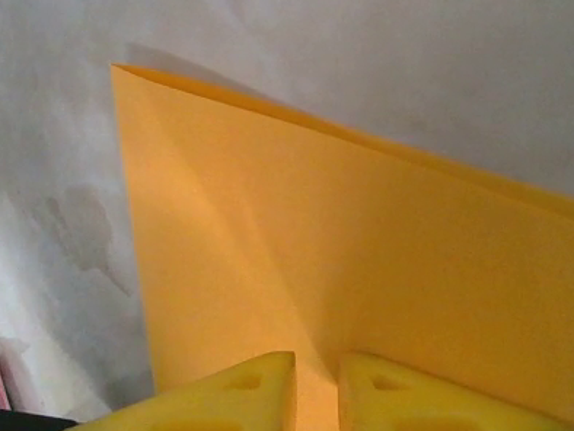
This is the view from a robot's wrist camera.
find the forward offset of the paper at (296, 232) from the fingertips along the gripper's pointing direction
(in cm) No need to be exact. approx. 1 cm
